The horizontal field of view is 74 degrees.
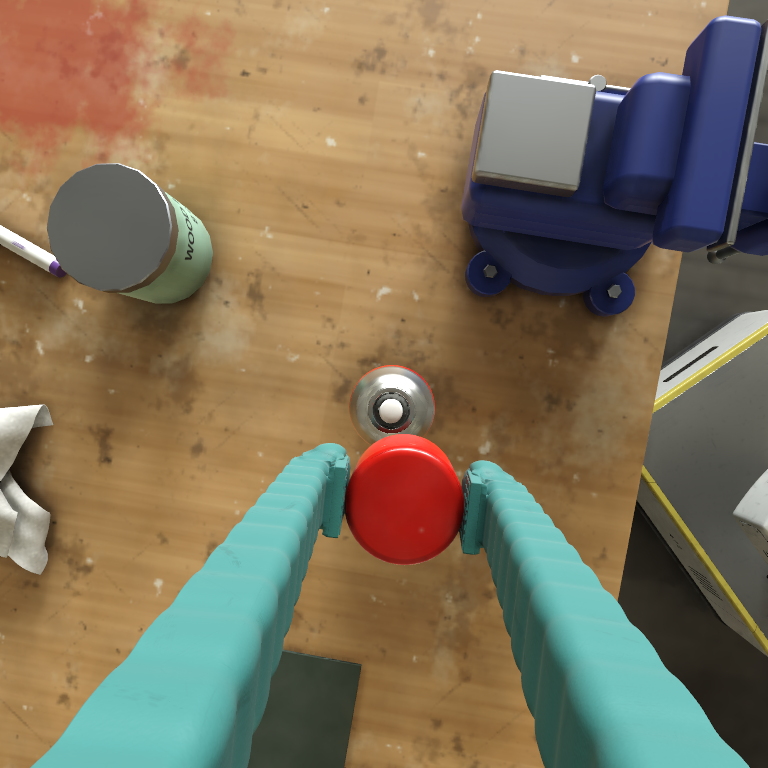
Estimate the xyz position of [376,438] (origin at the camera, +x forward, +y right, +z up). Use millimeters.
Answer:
(365, -5, -39)

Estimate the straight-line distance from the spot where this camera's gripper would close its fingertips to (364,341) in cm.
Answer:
25.4

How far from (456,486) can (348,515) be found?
0.059 metres

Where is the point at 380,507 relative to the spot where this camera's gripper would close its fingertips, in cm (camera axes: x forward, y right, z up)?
(-2.8, -1.3, 0.0)

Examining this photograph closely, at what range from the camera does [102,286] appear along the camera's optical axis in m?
0.430

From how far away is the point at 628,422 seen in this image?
0.516 meters

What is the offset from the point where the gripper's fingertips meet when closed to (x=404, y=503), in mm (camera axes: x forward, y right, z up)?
(-29, -1, 2)

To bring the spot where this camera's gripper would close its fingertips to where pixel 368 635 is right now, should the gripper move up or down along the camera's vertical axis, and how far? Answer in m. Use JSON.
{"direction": "down", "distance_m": 0.198}

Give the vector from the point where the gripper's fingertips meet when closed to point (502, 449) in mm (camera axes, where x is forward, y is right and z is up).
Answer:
(225, 110, -2)

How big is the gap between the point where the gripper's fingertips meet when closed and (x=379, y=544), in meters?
0.037

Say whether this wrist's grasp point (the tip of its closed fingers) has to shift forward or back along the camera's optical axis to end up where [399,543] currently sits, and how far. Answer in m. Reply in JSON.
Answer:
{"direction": "back", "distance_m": 0.028}

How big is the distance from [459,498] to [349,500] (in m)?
0.058

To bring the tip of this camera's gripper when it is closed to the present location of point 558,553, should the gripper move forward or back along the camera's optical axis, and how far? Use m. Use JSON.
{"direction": "back", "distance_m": 0.126}

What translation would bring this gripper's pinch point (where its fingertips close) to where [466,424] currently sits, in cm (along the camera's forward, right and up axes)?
(22.6, 7.3, 2.3)

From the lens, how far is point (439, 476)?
0.266 meters

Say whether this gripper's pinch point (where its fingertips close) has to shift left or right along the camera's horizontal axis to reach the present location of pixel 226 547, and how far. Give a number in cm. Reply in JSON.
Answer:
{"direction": "left", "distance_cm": 5.6}

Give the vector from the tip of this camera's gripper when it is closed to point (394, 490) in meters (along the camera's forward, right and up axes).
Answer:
(-0.029, -0.006, 0.009)

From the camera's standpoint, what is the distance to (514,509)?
0.225m

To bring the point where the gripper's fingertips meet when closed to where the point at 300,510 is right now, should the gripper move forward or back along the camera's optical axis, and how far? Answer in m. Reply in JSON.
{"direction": "back", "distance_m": 0.106}

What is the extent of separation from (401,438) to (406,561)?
0.068 metres
